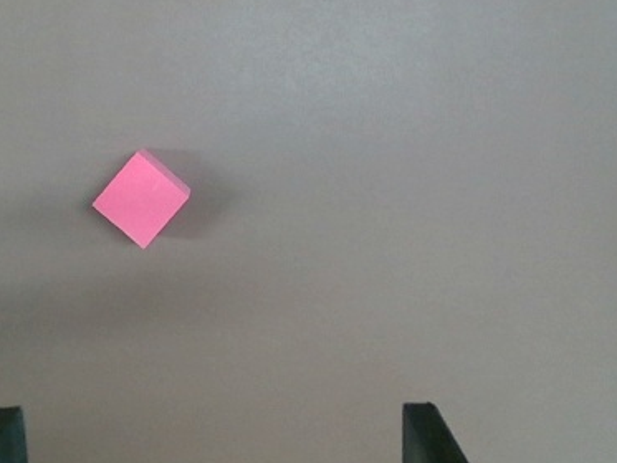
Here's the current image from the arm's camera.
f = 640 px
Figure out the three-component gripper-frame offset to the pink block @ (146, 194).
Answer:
left: 8.1 cm, up: 0.3 cm, forward: 38.6 cm
